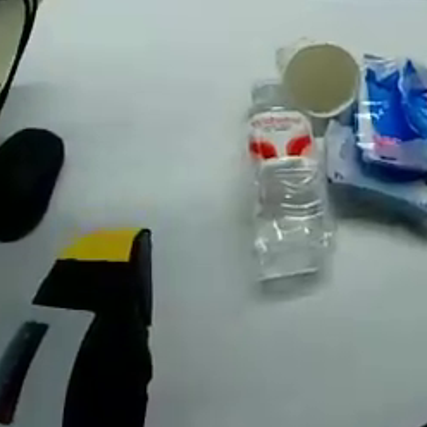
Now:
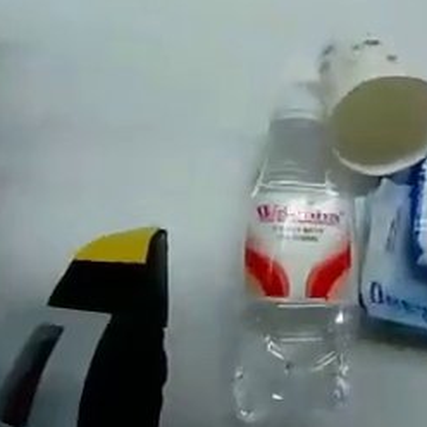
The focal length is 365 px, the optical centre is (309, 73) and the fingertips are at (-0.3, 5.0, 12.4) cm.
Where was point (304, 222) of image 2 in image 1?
[279, 122]
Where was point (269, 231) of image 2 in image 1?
[258, 130]
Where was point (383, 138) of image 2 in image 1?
[322, 89]
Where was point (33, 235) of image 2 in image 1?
[96, 198]
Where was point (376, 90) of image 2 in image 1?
[307, 55]
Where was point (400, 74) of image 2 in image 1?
[321, 44]
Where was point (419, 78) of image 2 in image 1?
[335, 45]
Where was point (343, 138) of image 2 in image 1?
[295, 91]
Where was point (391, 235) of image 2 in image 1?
[343, 149]
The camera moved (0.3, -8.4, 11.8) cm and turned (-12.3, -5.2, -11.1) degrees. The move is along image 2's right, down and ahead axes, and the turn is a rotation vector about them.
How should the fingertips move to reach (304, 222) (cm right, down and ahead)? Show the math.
Same point in image 1: (279, 122)
Lens distortion: large, but it has little effect on this depth
With the camera's turn undone = (279, 122) rotated by (12.3, 5.2, 11.1) degrees = (311, 40)
Disparity in y = 40 − 222 = -182 px
Pixels from centre = 40 − 73 = -33 px
Depth = (focal length × move down − pixels from centre × move ahead) ÷ disparity = (365 × (-8.4) − (-33) × 11.8) ÷ (-182) = (-3066 − (-389.4)) ÷ (-182) = -2676.6 ÷ (-182) = 14.7 cm
Right of the camera ≈ -0.2 cm
Down from the camera ≈ 6.4 cm
From the fingertips = (right, down, depth) − fingertips = (-0.2, 6.4, 14.7) − (-0.3, 5.0, 12.4) = (0.1, 1.4, 2.3) cm
If I closed now, would that point be between the fingertips? no
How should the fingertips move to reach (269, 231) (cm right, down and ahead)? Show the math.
Same point in image 1: (258, 130)
Lens distortion: large, but it has little effect on this depth
With the camera's turn undone = (258, 130) rotated by (12.3, 5.2, 11.1) degrees = (289, 44)
Disparity in y = 44 − 231 = -187 px
Pixels from centre = 44 − 73 = -29 px
Depth = (focal length × move down − pixels from centre × move ahead) ÷ disparity = (365 × (-8.4) − (-29) × 11.8) ÷ (-187) = (-3066 − (-342.2)) ÷ (-187) = -2723.8 ÷ (-187) = 14.6 cm
Right of the camera ≈ -1.7 cm
Down from the camera ≈ 6.8 cm
From the fingertips = (right, down, depth) − fingertips = (-1.7, 6.8, 14.6) − (-0.3, 5.0, 12.4) = (-1.4, 1.8, 2.2) cm
If I closed now, would that point be between the fingertips? no
